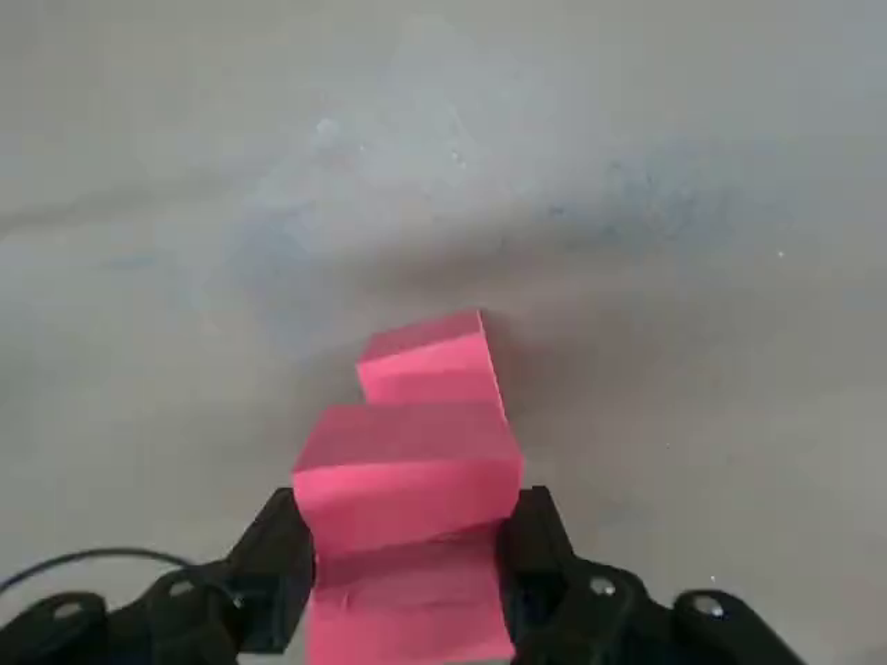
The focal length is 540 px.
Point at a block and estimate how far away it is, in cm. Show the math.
Position in the image: (430, 360)
Edge pixels: (365, 391), (491, 361)
Size in the image = √((491 - 365)² + (391 - 361)²) = 130 px
Physical size ≈ 6.0 cm
Depth = focal length × physical size / size in the image = 540 × 6.0 / 130 = 24.9 cm
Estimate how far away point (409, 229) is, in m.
0.294
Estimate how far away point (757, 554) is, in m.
0.343
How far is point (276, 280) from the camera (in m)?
0.300
